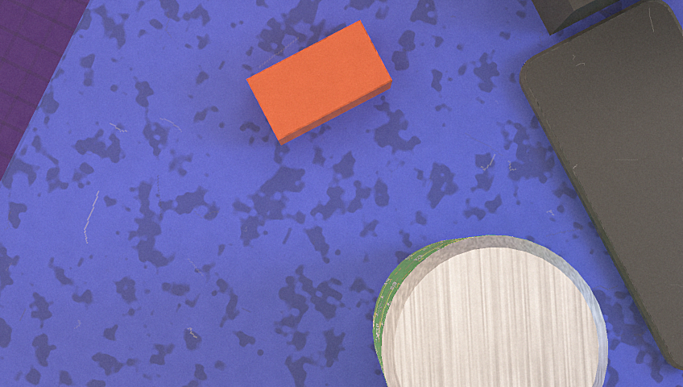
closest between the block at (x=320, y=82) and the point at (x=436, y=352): the point at (x=436, y=352)
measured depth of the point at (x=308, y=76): 0.453 m
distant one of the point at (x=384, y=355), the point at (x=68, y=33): the point at (x=68, y=33)
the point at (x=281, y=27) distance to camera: 0.477 m
